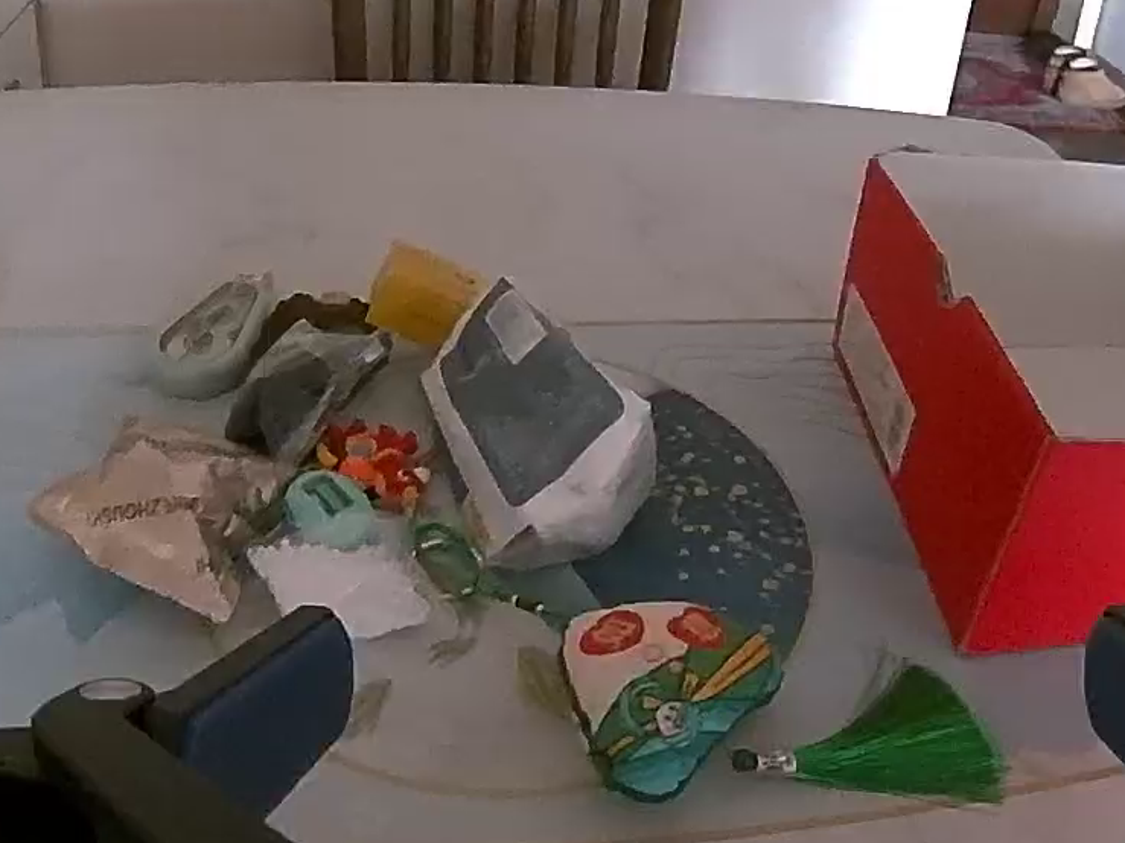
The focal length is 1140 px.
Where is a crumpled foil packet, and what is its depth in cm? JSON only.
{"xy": [163, 512], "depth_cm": 37.8}
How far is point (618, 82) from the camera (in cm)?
147.1
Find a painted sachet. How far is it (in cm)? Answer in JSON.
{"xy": [673, 697], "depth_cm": 33.9}
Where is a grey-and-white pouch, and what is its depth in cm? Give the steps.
Position in the image: (539, 431)
Edge pixels: (466, 512), (595, 365)
Size in the image = √((595 − 466)² + (512 − 365)²) = 196 px
Physical size ≈ 7.8 cm
Distance from the camera = focal length × physical size / size in the image = 1140 × 7.8 / 196 = 45.4 cm
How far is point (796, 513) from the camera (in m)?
0.47
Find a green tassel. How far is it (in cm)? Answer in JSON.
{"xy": [905, 743], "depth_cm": 37.4}
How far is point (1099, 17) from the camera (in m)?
3.20
